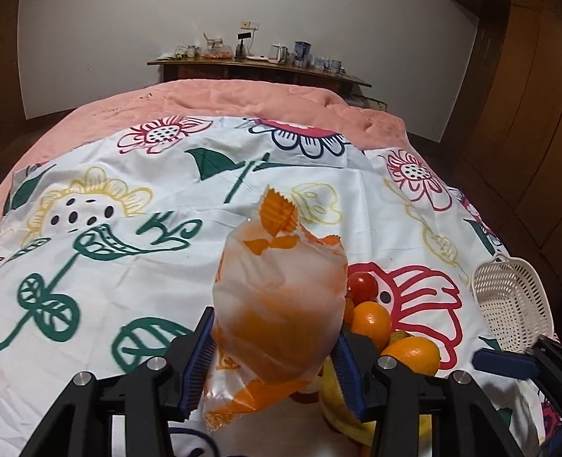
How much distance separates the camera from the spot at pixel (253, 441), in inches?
4.1in.

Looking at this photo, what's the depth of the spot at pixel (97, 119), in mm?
793mm.

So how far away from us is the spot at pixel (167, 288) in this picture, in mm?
156mm.

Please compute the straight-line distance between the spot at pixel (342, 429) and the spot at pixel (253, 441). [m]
0.049m.

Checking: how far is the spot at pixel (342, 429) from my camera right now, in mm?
108mm.

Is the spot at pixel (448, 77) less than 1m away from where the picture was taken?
No.

